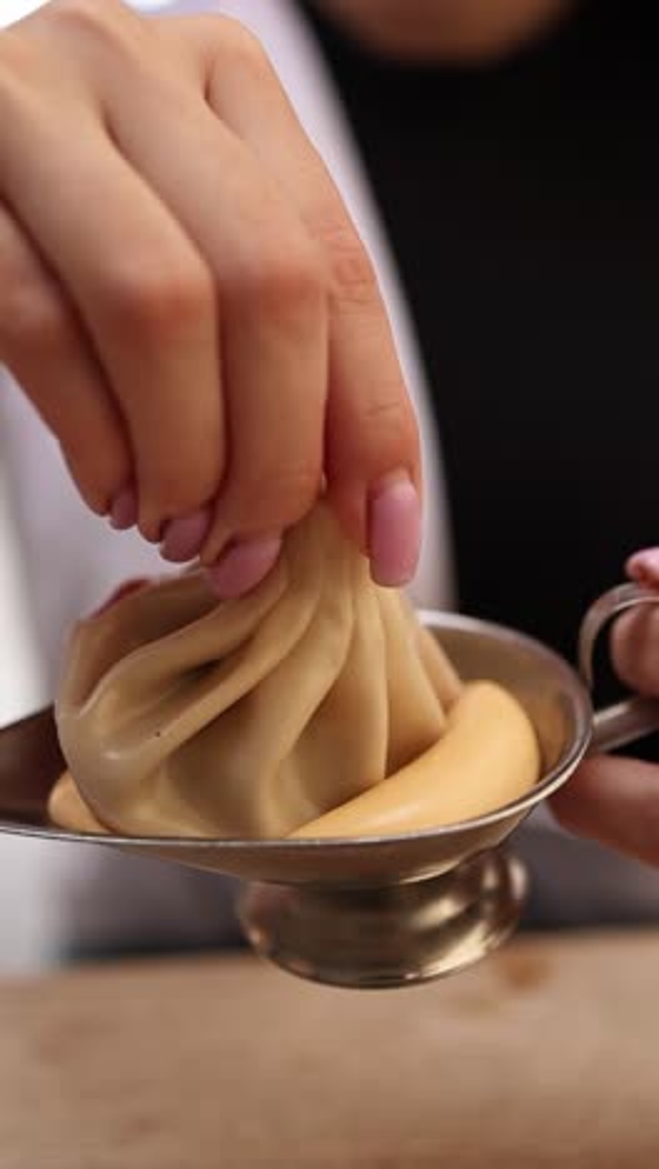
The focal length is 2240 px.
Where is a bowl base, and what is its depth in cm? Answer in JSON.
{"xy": [388, 925], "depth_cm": 36.4}
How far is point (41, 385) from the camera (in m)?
0.306
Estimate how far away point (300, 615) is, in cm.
34.8
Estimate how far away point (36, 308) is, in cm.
30.2
